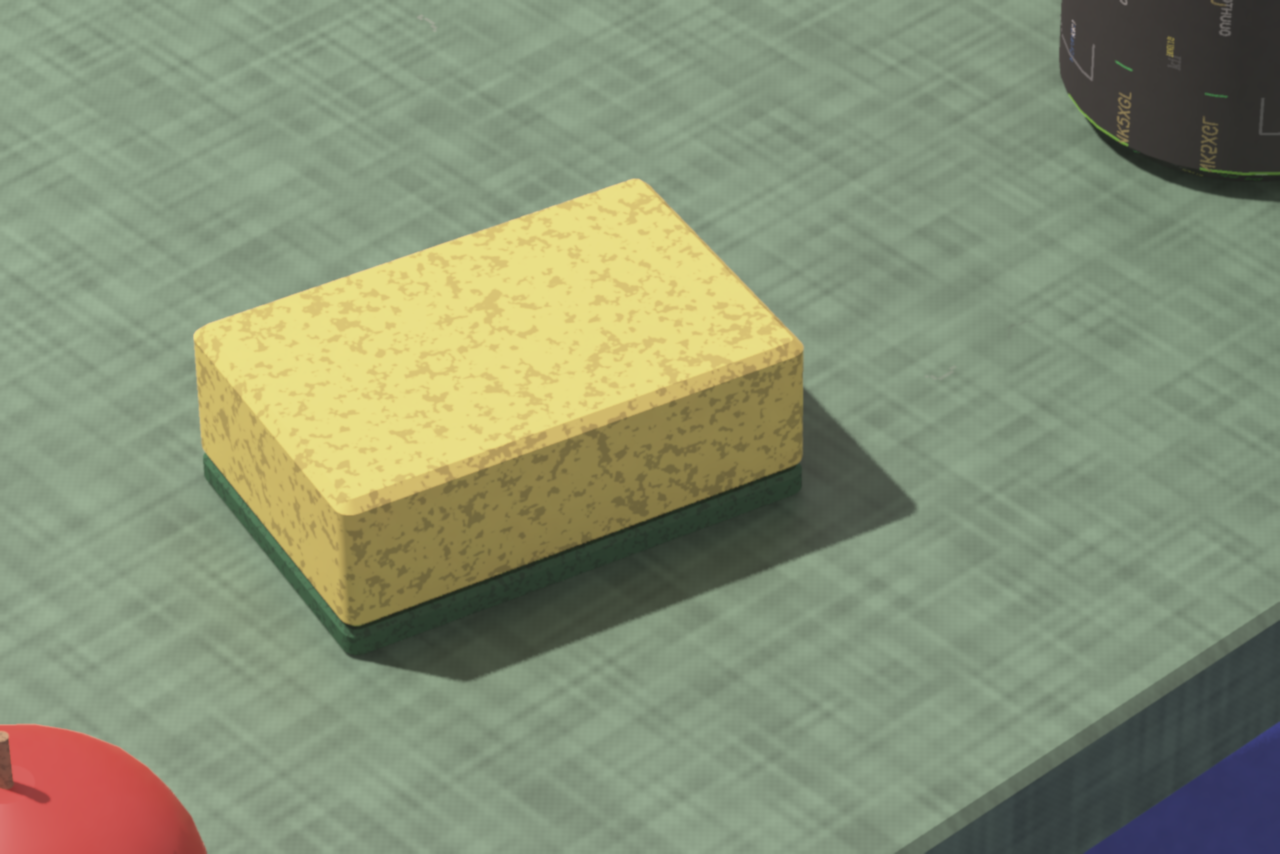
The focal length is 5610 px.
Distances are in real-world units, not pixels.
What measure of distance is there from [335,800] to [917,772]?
3.99 inches

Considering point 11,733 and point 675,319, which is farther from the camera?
point 675,319

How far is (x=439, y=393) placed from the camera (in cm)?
100.3

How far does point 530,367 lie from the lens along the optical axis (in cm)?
100.9

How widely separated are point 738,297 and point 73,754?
0.606 ft

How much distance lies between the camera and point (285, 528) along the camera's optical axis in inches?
39.69

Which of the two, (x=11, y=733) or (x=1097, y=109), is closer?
(x=11, y=733)

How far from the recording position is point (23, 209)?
3.633 feet

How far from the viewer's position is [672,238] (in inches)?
40.90

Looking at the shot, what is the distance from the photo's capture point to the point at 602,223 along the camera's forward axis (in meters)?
1.043

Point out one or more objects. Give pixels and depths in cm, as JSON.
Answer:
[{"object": "sponge", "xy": [498, 414], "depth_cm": 99.9}]

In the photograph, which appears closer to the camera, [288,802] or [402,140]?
[288,802]

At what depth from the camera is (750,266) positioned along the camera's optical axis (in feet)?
3.578

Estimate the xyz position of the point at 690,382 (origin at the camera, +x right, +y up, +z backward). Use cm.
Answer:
(0.9, 0.8, -100.6)

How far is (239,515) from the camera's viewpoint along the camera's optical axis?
40.50 inches

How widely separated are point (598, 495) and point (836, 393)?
70 millimetres

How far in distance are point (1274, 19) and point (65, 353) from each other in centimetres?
24.1

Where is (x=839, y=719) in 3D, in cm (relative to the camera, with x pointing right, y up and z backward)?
(3.5, -5.1, -98.7)
